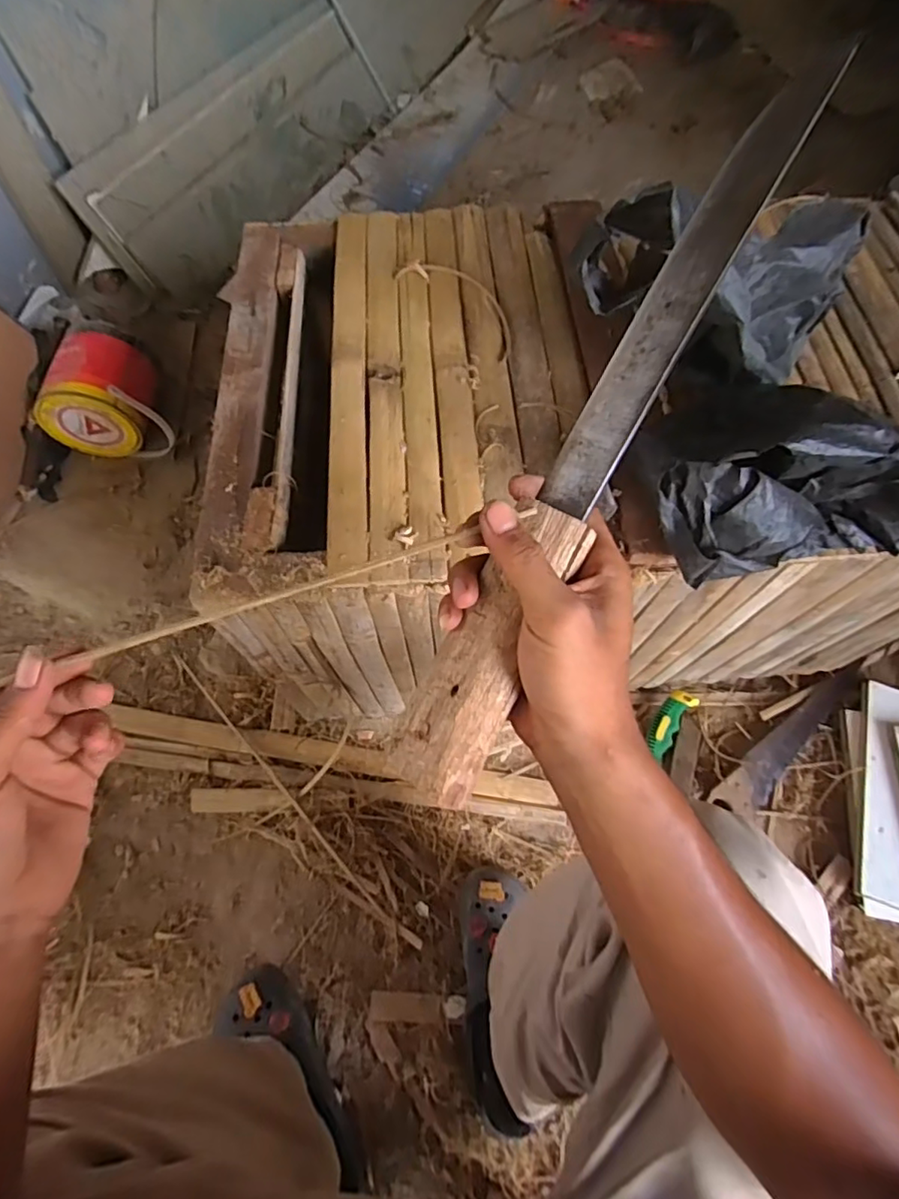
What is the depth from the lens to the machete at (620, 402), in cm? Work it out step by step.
Edges: (829, 47), (430, 806)
Physical span parallel to the image plane: about 41.3 cm
Apparent span = sqrt((829 - 430)^2 + (806 - 47)^2) = 857 px
Focal length: about 580 px
Depth = focal length * physical span / apparent span = 580 * 41.3 / 857 = 28.0 cm
